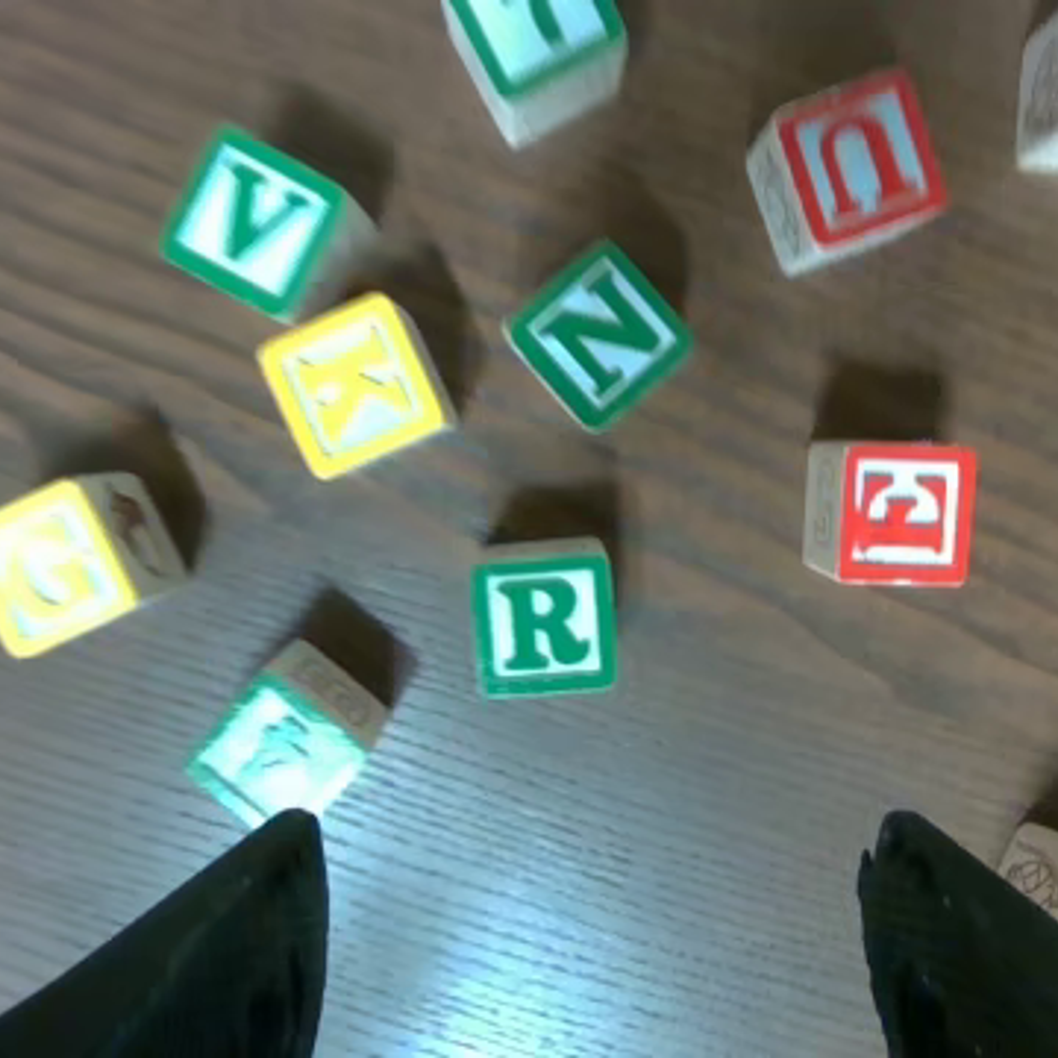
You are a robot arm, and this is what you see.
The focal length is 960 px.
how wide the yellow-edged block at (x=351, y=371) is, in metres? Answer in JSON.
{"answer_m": 0.03}
